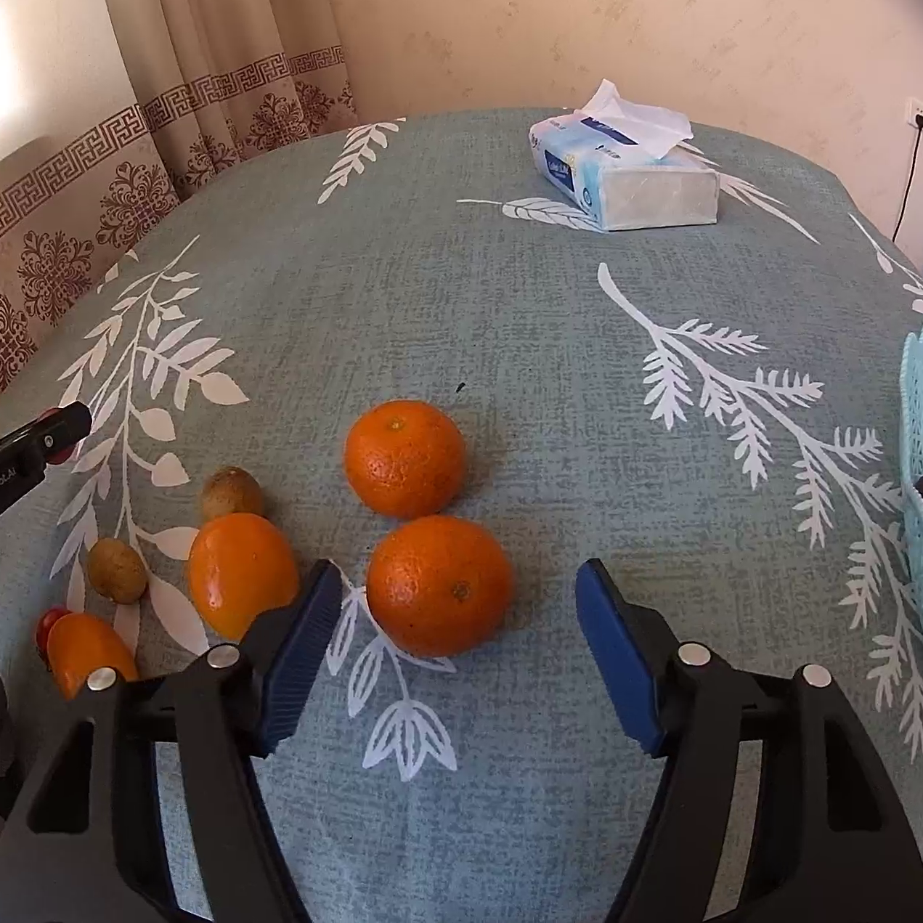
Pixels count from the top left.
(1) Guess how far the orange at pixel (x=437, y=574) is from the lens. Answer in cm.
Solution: 10.6 cm.
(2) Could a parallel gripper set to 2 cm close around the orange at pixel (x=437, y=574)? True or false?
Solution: False.
